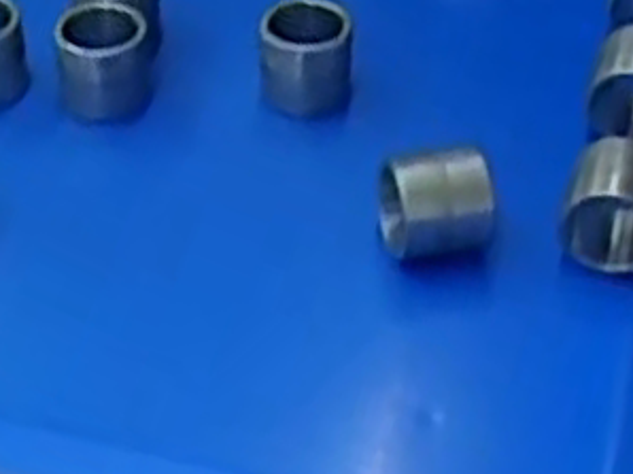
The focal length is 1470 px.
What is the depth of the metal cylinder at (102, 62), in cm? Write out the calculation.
Endpoints: (102, 1), (102, 124)
Real size ≈ 3.4 cm
Apparent size = 124 - 1 = 123 px
Distance = focal length · real size / apparent size = 1470 · 3.4 / 123 = 40.6 cm
